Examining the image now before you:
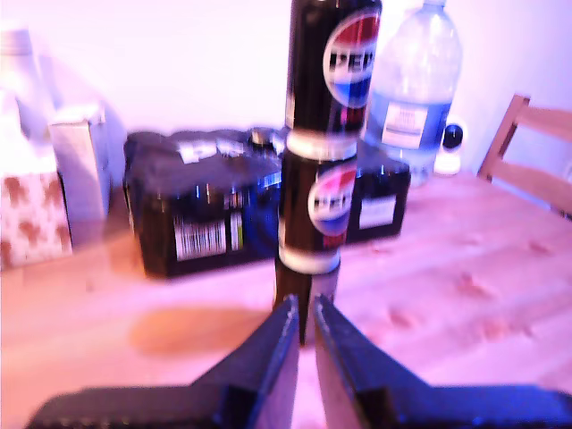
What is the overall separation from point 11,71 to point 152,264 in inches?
12.31

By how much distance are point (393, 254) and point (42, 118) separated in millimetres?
526

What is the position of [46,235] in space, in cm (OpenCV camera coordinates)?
(-30.7, 2.0, 50.9)

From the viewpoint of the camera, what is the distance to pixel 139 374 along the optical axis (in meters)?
0.384

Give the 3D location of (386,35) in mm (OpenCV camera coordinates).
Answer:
(178, -347, 767)

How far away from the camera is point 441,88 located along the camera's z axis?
73.7cm

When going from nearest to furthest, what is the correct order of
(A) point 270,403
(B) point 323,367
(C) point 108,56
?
(A) point 270,403 < (B) point 323,367 < (C) point 108,56

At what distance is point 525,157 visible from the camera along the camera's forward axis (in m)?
1.198

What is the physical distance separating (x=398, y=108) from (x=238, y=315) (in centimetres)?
49.9

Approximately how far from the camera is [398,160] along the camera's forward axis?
61.6 centimetres

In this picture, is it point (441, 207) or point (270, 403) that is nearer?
point (270, 403)

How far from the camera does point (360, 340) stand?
99 millimetres

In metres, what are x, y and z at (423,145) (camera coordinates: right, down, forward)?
(0.251, -0.142, 0.777)

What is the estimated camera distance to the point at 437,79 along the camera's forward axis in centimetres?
72.9

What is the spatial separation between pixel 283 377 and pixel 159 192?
0.393 m

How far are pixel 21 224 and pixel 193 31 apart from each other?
1.228 ft

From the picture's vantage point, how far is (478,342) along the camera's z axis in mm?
456

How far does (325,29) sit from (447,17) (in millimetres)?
574

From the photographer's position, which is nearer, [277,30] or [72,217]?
[72,217]

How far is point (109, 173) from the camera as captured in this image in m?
0.648

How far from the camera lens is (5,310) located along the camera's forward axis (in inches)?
17.40

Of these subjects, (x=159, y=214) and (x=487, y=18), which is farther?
(x=487, y=18)

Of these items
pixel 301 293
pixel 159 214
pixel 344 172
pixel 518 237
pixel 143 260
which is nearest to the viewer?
pixel 344 172
